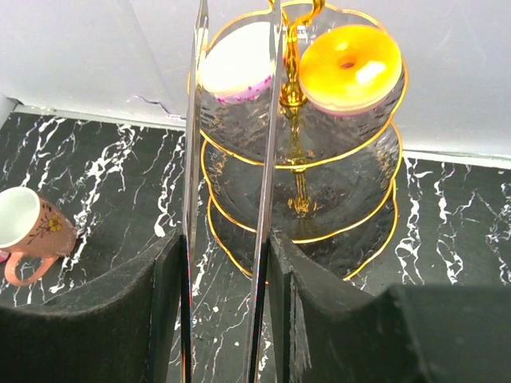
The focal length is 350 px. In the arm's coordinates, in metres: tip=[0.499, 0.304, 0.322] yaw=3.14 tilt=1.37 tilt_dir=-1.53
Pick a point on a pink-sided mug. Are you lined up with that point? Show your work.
Pink-sided mug: at (26, 228)
Going straight down, the gripper lands at: (287, 328)
Offset right in the image ≈ -0.298 m
Offset up in the image ≈ 0.113 m
Image right, in the arm's axes = (cos(yaw), sin(yaw)) = (cos(3.14), sin(3.14)) = (-1.000, 0.002)
Image up, in the arm's axes = (-sin(yaw), cos(yaw)) = (-0.002, -1.000)
Move = offset right * image right + offset up * image up = -0.298 * (-1.000, 0.002) + 0.113 * (-0.002, -1.000) = (0.298, -0.114) m
New position = tip + move = (0.499, 0.304) + (0.298, -0.114) = (0.797, 0.190) m
Length of the move = sqrt(0.298^2 + (-0.114)^2) = 0.319 m
Lined up (within 0.02 m)? 0.319 >= 0.02, so no
